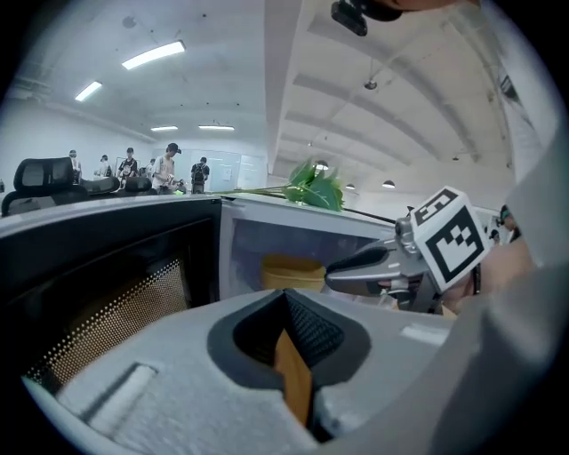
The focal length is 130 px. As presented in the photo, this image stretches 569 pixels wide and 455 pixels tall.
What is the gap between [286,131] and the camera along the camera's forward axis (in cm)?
439.5

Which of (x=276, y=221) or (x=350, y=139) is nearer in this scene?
(x=276, y=221)

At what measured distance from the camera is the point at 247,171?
4.89 m

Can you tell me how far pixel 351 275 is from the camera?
0.15 metres

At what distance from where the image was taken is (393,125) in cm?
254.5

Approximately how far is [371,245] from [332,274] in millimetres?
77

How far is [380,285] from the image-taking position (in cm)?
12.6

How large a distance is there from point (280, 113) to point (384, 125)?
330.6cm

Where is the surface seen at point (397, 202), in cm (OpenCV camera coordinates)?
(494.4, -90.9, 472.9)

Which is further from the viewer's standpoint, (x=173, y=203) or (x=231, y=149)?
(x=231, y=149)

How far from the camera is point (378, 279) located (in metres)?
0.13

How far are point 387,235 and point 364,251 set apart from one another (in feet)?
0.36

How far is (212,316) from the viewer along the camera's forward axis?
0.05 m

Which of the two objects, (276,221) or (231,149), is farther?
(231,149)

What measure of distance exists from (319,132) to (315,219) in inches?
201.37

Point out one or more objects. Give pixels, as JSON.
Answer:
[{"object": "tan container", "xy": [292, 272]}]

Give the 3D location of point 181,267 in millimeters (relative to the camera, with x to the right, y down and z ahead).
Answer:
(-115, 51, 125)

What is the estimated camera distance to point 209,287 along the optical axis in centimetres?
17.6
